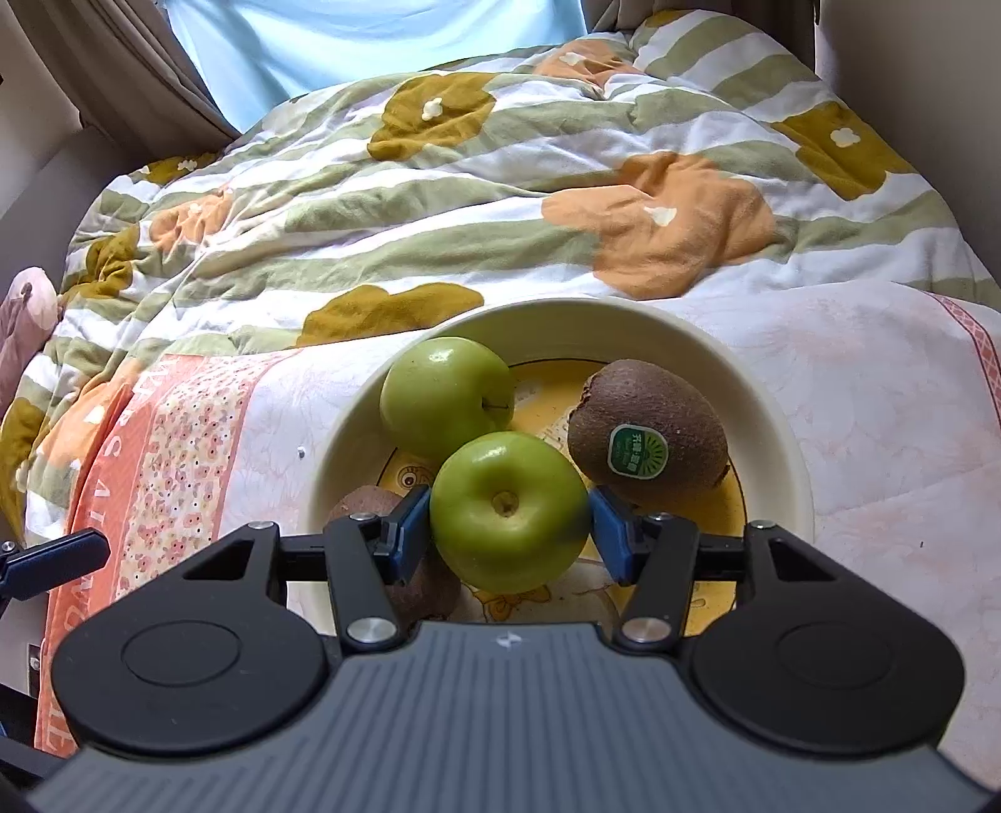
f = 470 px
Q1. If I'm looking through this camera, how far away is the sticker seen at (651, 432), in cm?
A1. 15.2 centimetres

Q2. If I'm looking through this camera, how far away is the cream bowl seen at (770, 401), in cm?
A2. 15.8 centimetres

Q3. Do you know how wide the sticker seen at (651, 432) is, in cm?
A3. 2.1 centimetres

